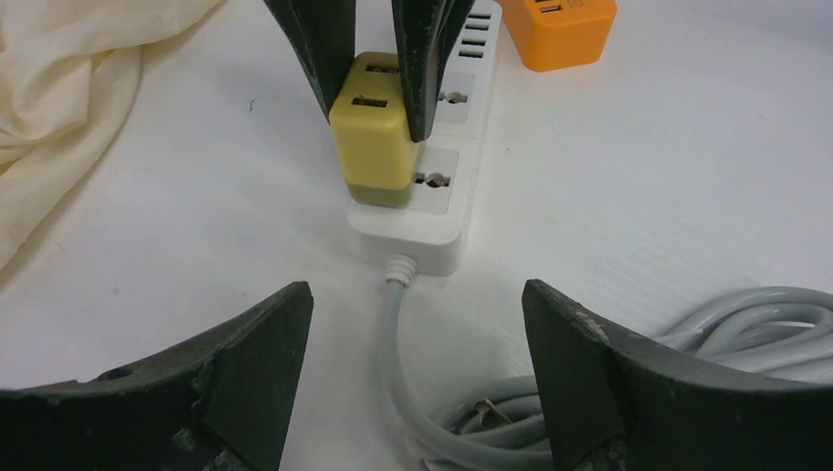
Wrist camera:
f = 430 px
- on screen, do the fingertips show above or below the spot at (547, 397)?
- Above.
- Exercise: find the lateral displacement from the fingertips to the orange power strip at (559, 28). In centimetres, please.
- Right 7.7 centimetres.
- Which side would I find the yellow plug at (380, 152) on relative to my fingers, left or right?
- Left.
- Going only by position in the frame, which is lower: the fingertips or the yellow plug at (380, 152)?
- The fingertips.
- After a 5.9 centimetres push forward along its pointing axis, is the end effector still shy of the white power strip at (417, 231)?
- No.
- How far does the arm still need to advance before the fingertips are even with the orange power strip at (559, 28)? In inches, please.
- 6.0 inches.
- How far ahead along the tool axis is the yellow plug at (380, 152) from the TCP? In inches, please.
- 1.4 inches.
